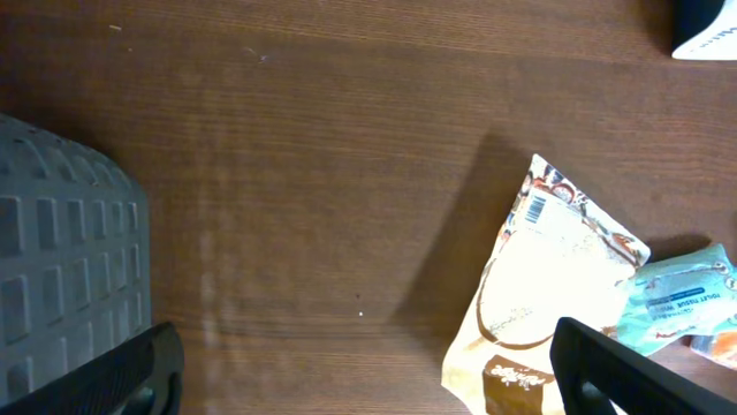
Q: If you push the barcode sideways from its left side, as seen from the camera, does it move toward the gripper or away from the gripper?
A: away from the gripper
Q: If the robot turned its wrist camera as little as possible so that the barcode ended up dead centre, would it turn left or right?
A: right
